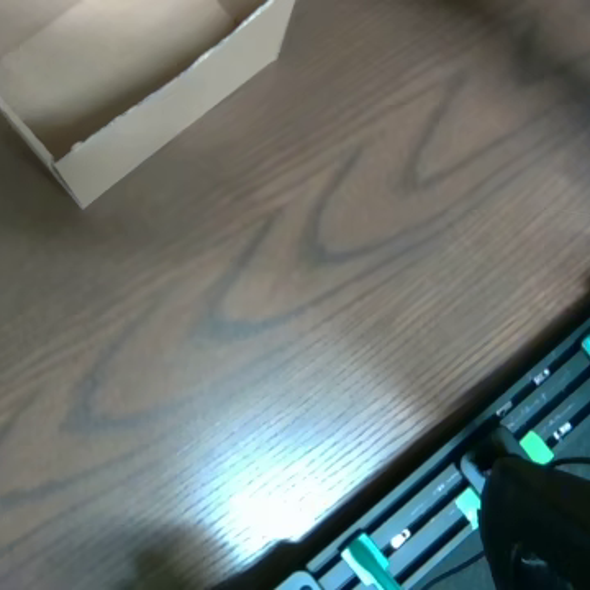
the box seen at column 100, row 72 less than 20 cm from the end effector fingertips
Answer yes or no. -> no
